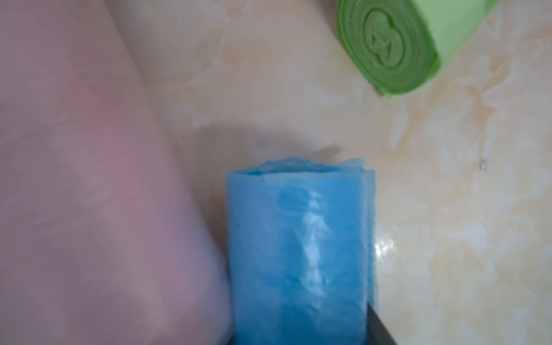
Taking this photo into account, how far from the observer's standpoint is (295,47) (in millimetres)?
105

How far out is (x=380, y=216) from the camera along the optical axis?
11.0cm

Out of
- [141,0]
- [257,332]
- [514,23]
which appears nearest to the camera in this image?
[257,332]

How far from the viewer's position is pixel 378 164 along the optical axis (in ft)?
0.359

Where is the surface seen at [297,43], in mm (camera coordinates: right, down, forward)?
(9, -51, 105)

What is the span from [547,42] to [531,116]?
0.128 feet

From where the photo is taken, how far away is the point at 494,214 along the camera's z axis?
11.8cm

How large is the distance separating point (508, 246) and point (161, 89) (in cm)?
17.5

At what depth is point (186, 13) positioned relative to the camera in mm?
99

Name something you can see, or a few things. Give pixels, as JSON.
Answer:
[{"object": "blue roll", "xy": [297, 246]}]

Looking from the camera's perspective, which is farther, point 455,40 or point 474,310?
point 474,310

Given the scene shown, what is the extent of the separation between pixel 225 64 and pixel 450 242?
12.7 cm

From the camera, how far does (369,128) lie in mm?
109

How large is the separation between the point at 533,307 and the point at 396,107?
123mm

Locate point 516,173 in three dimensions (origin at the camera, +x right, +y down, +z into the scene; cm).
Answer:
(12.4, 0.0, 11.9)

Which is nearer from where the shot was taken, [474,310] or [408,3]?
[408,3]

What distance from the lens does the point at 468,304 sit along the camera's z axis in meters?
0.116

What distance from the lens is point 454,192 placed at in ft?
0.376
